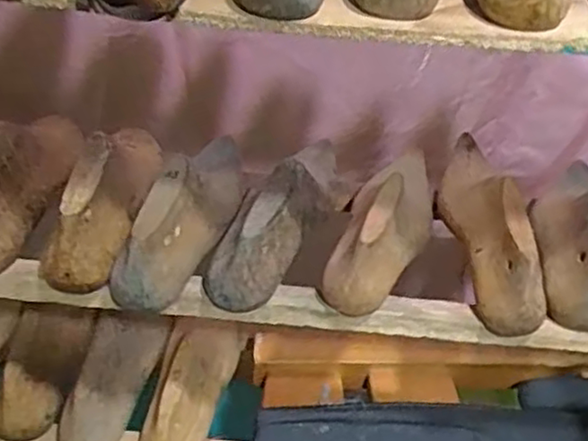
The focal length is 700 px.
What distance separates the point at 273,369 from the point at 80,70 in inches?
14.04

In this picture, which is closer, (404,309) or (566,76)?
(404,309)

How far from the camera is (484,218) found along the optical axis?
0.59m

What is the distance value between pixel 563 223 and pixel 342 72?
0.37 m

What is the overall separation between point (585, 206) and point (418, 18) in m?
0.25

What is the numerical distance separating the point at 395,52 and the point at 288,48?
13.1cm

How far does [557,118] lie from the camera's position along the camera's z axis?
972mm

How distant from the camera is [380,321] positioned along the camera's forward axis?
0.55 m

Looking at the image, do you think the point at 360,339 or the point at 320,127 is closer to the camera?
the point at 360,339

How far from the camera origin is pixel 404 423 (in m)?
0.67

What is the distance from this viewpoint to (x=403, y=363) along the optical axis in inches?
28.90

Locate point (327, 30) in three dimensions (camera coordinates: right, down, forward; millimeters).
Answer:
(19, -111, 411)

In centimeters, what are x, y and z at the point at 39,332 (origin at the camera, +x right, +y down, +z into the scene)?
(-25.4, 11.2, 70.3)

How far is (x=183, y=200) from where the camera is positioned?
54.5 cm

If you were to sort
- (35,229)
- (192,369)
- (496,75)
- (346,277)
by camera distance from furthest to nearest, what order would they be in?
(496,75), (192,369), (35,229), (346,277)

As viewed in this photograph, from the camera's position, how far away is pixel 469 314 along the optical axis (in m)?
0.55

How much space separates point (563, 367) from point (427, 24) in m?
0.46

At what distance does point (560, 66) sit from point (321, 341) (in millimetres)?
494

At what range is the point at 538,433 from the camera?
681mm

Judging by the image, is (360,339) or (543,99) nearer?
(360,339)

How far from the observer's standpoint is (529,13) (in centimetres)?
39.8

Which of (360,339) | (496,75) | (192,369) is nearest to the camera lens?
(192,369)

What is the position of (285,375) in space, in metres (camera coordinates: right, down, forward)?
(-0.009, 0.160, 0.724)
